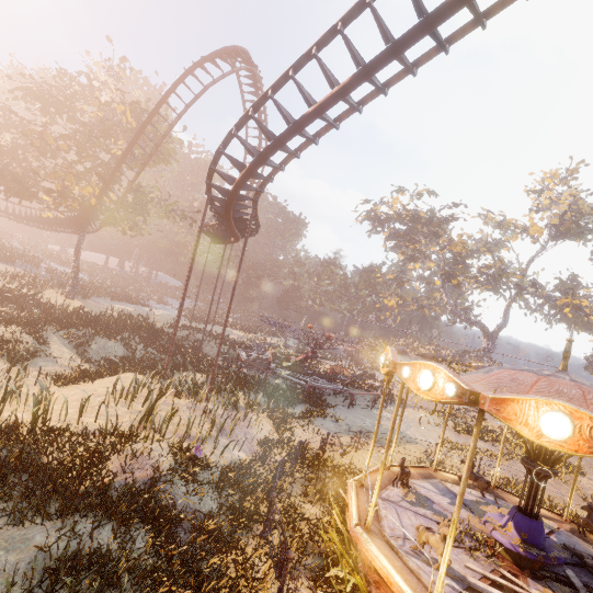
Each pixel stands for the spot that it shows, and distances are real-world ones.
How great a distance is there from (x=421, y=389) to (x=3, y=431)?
10430 millimetres

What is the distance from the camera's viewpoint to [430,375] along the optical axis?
629 cm

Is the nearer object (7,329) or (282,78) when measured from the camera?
(282,78)

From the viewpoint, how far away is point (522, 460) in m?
7.91

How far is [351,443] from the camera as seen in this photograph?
16.2 meters

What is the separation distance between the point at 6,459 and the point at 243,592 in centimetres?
622

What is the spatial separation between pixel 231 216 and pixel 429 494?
1306 centimetres

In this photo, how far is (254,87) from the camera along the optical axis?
31108 millimetres

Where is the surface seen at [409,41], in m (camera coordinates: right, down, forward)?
(2.73, -6.14, 8.61)

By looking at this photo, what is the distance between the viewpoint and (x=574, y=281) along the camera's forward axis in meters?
65.7

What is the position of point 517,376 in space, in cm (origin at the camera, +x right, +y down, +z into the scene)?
(472, 172, 736)

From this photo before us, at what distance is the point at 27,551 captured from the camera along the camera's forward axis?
5828 mm

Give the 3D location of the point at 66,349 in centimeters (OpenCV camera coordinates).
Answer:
(-1246, 288, 1910)

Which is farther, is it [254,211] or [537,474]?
[254,211]

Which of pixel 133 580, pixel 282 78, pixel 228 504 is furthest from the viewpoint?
pixel 282 78

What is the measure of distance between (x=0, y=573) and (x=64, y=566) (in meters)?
0.88

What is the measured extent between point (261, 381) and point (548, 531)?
694 inches

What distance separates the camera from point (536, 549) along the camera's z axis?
721 centimetres

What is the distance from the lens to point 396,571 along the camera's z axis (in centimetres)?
609

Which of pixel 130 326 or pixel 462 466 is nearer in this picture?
pixel 462 466

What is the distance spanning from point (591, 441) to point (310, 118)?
10.3 meters

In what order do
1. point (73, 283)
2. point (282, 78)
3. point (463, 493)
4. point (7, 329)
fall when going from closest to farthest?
point (463, 493)
point (282, 78)
point (7, 329)
point (73, 283)

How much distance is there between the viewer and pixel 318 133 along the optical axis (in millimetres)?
12369
